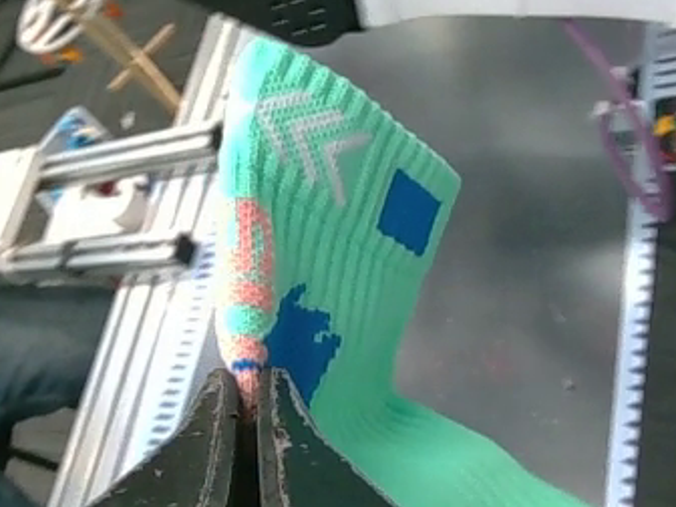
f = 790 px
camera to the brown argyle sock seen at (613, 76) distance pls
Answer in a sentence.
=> This photo doesn't show any brown argyle sock.
